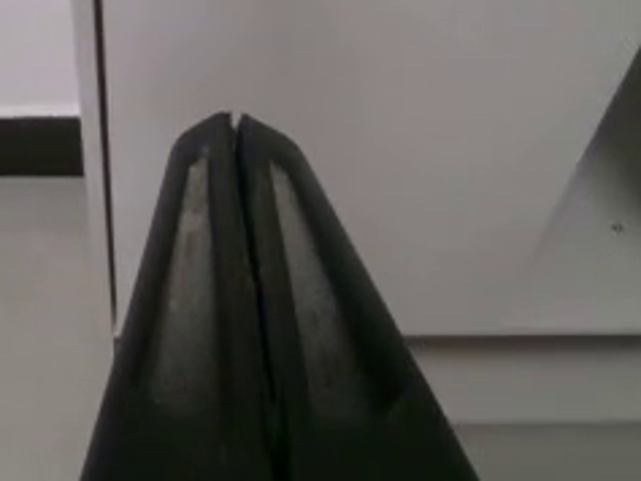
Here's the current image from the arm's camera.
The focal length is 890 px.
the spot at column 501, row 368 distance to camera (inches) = 24.3
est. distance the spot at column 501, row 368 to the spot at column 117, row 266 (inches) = 12.1
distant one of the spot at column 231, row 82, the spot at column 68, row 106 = spot at column 68, row 106
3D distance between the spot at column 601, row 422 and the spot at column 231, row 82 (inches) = 16.2
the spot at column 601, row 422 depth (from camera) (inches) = 25.0
